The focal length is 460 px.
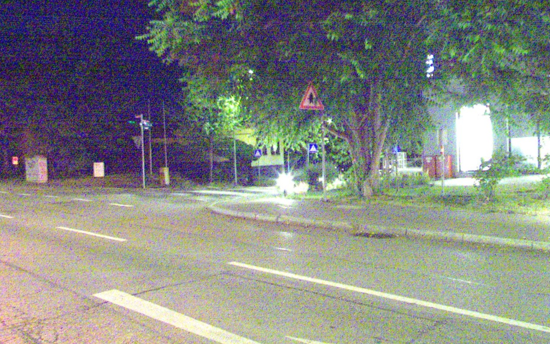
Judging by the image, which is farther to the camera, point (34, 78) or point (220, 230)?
point (34, 78)

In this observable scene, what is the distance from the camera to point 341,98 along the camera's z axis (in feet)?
40.7

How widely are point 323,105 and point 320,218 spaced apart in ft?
12.1

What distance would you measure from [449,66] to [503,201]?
3.82 metres

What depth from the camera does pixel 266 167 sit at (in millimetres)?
46274

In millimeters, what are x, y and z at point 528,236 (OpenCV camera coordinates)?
(3967, 986, 6816)

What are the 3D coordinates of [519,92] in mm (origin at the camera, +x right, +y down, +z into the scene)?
(6675, -2094, 11790)

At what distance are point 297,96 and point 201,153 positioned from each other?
89.0 ft

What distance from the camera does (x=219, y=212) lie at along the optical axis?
41.6 ft

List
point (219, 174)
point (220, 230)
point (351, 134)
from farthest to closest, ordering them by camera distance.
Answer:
point (219, 174) > point (351, 134) > point (220, 230)

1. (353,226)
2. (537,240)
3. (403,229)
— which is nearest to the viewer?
(537,240)

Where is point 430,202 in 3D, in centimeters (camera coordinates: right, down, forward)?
(407, 77, 1163)

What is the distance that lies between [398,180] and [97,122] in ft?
71.9

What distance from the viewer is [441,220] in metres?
8.68

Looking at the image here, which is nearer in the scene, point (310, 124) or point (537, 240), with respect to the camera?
point (537, 240)

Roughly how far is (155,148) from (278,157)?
1240 centimetres

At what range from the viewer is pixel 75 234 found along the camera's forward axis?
9.76 metres

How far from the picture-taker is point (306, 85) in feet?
43.6

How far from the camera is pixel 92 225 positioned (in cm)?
1114

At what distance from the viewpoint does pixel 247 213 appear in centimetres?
1155

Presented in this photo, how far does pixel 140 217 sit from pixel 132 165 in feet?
115

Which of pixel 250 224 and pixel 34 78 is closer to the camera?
pixel 250 224

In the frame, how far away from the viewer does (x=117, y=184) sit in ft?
104
